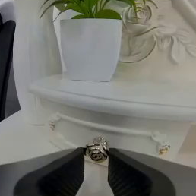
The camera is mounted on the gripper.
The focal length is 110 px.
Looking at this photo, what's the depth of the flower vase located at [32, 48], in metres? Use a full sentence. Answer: The camera sees the flower vase located at [32, 48] at a depth of 0.15 metres.
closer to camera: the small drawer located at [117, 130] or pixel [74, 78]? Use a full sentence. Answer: Out of the small drawer located at [117, 130] and pixel [74, 78], closest to the camera is the small drawer located at [117, 130].
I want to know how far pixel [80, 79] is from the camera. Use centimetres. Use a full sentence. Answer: The camera sees pixel [80, 79] at a depth of 13 centimetres.
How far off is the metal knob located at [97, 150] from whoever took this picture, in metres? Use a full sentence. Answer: The metal knob located at [97, 150] appears at a camera distance of 0.11 metres.
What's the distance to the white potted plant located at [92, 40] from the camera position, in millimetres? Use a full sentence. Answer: The white potted plant located at [92, 40] has a depth from the camera of 108 millimetres.
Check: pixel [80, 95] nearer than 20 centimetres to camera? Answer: Yes.
